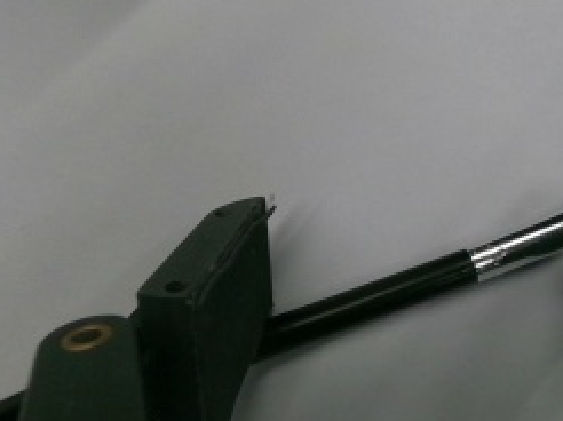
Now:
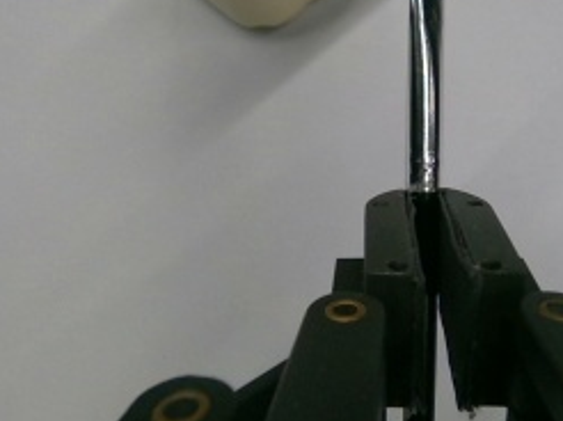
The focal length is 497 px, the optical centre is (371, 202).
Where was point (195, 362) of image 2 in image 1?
hidden
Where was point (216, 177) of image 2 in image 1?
[93, 109]
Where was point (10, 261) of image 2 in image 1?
out of view
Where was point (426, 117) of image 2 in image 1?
moved
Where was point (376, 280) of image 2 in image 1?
on the gripper
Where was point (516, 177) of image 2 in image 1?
[561, 49]
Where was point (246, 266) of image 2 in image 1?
[155, 239]
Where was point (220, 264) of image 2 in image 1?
[112, 242]
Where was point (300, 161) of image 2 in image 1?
[228, 68]
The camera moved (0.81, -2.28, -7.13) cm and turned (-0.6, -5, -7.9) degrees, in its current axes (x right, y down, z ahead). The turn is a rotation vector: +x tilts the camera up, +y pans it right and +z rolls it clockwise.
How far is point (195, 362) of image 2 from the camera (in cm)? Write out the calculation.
Match in image 1: hidden, so can't triangulate
Depth by eye ≈ 17.3 cm
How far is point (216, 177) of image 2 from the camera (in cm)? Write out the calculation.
Match in image 1: (93, 109)
Lens distortion: small
With the camera's turn undone = (93, 109) rotated by (0.6, 5, 7.9) degrees = (162, 75)
Parallax in y = 75 − 177 = -102 px
Pixels from centre = 75 − 202 = -127 px
Depth = (focal length × move down − pixels from centre × move ahead) / parallax = (497 × (-2.28) − (-127) × (-7.13)) / (-102) = (-1133.16 − 905.51) / (-102) = -2038.67 / (-102) = 20.0 cm
